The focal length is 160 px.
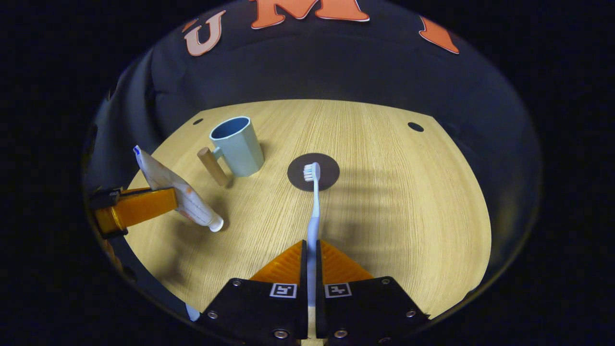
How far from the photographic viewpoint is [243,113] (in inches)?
17.67

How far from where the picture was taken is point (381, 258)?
14.5cm

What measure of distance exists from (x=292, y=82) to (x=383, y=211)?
0.52 meters

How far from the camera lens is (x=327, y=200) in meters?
0.21

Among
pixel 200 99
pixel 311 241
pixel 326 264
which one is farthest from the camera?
pixel 200 99

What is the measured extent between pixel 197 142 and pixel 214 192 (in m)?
0.25

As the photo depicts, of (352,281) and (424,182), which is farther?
(424,182)

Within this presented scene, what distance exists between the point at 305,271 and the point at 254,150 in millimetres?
203

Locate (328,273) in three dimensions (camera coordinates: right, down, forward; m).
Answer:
(0.013, 0.073, 0.084)

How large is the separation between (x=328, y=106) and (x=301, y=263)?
459 mm

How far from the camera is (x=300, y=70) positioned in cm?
38.6

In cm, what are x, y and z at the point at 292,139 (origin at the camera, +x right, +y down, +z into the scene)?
(-3.4, -8.9, 30.9)

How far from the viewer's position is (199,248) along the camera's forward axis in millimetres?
160

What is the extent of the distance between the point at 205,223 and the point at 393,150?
0.34 m

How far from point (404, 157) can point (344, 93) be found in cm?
32.9

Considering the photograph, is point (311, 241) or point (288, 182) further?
point (288, 182)

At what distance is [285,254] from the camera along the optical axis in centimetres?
11.4

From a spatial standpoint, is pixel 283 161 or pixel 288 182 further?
pixel 283 161

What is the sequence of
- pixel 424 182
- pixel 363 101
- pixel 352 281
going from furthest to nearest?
pixel 363 101 > pixel 424 182 > pixel 352 281

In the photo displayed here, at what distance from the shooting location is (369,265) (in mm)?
142

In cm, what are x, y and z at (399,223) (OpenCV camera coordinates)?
(12.1, 7.1, 17.3)

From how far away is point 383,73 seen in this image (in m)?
0.32

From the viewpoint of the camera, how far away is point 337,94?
442 mm
